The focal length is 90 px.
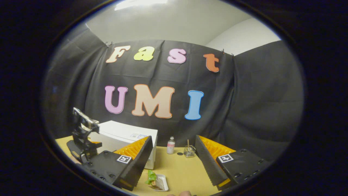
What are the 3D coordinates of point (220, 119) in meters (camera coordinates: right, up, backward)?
(0.498, -0.235, -0.822)

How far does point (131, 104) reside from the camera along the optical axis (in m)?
0.744

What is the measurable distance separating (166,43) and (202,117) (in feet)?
3.364

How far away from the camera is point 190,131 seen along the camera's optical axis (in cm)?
80.9

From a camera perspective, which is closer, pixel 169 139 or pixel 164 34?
pixel 169 139

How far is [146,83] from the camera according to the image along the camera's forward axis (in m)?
0.774

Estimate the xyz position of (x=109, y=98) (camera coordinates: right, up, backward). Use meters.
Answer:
(-0.626, 0.018, -0.667)

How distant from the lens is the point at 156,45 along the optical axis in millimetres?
796

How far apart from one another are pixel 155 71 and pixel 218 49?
1.453 m

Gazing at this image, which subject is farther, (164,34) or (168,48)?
(164,34)

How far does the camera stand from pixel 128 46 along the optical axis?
29.89 inches

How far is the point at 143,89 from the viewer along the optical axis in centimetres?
76.8

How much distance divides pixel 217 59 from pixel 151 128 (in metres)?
1.123

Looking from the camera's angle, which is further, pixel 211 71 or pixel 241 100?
pixel 211 71

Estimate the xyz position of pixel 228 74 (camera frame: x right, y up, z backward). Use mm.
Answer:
(636, 337, -822)

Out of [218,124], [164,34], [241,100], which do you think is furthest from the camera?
[164,34]

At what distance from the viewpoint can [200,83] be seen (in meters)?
0.827

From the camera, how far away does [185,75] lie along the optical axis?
82.2 centimetres

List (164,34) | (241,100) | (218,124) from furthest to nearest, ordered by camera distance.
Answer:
(164,34) > (218,124) > (241,100)

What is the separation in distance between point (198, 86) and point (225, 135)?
675 millimetres

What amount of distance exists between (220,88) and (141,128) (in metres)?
0.863

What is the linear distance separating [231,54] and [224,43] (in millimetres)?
637

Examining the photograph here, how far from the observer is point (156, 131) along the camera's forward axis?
605 mm
